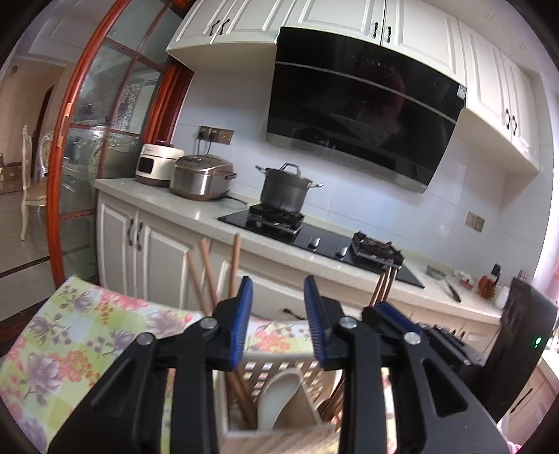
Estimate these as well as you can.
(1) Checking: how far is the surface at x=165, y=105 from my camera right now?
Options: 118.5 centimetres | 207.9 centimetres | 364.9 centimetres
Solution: 118.5 centimetres
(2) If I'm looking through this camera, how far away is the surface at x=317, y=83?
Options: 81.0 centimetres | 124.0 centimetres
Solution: 81.0 centimetres
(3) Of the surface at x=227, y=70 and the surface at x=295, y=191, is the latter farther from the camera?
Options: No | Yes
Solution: No
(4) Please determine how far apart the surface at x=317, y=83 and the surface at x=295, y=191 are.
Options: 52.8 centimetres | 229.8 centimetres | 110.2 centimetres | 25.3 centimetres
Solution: 52.8 centimetres
